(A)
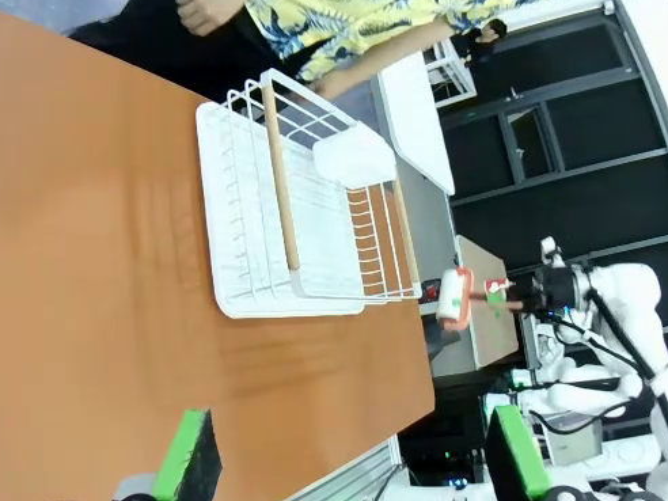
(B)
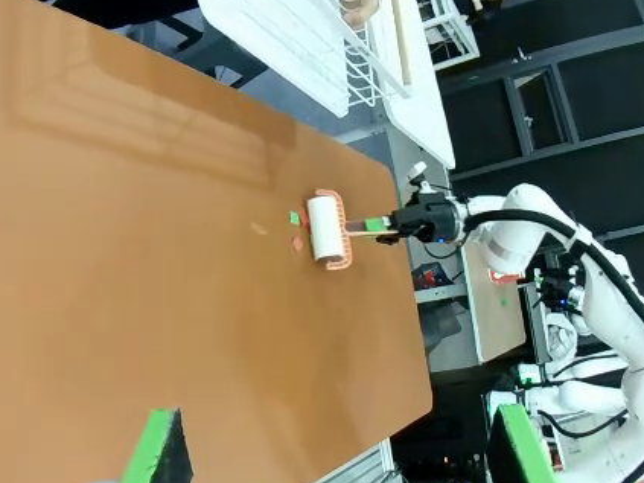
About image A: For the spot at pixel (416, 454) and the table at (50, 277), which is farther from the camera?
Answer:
spot at pixel (416, 454)
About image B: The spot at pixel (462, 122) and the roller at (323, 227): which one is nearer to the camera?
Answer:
roller at (323, 227)
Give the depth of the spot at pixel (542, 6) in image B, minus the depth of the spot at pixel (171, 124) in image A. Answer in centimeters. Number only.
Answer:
323
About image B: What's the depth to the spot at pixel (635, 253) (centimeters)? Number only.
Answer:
353
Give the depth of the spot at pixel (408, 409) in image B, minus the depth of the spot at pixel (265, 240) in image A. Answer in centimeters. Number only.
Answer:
43
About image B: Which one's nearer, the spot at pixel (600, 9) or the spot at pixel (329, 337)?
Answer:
spot at pixel (329, 337)
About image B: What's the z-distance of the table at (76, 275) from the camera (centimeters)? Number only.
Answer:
49
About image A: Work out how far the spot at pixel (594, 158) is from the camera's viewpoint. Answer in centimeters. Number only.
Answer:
363
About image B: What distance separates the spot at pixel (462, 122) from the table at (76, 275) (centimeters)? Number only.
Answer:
400
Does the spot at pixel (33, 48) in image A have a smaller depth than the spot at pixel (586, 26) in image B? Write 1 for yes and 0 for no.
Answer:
1
